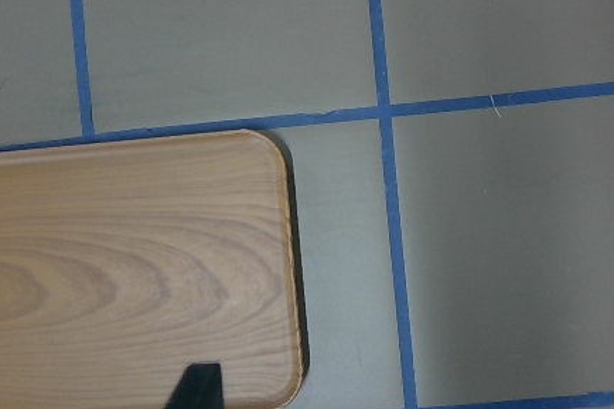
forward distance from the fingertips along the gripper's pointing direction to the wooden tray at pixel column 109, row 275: 14.3 inches
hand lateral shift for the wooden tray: left: 8.8 inches
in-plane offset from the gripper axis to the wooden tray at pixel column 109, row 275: left: 8.8 inches; down: 3.6 inches
